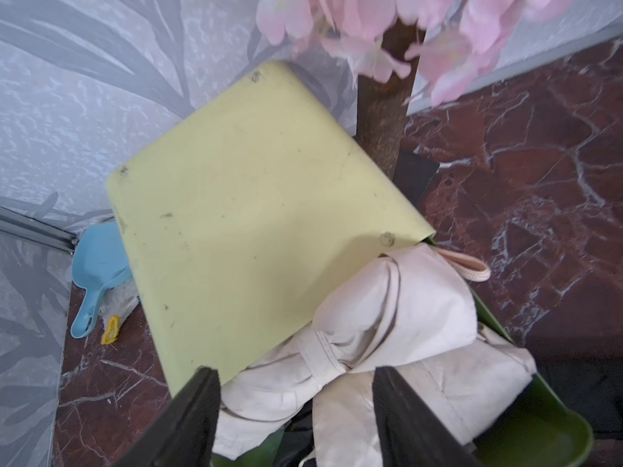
The distance of the surface at (506, 150) from the surface at (31, 93) is about 64.5 cm.
Relative to the camera, the yellow cabinet at (246, 201) sits at a depth of 18.4 cm.
Comparing the surface at (124, 172) and the surface at (403, 183), the smaller distance from the camera belongs to the surface at (124, 172).
